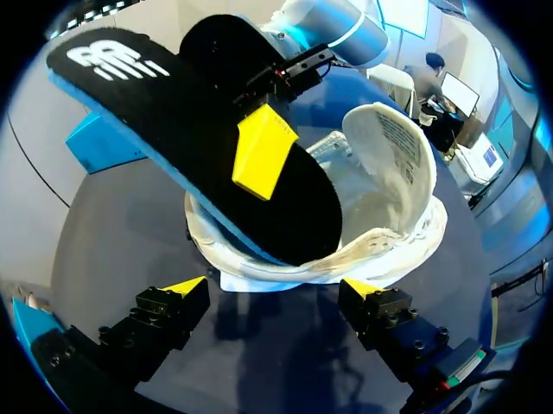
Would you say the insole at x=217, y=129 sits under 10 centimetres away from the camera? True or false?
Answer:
True.
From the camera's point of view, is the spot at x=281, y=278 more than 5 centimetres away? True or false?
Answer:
True.
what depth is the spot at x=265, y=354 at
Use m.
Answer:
0.142 metres.
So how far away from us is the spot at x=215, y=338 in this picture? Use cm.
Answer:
15.0 centimetres.
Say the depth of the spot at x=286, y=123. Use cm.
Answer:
8.4 centimetres.
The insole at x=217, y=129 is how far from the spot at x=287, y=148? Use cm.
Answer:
3.5 centimetres.
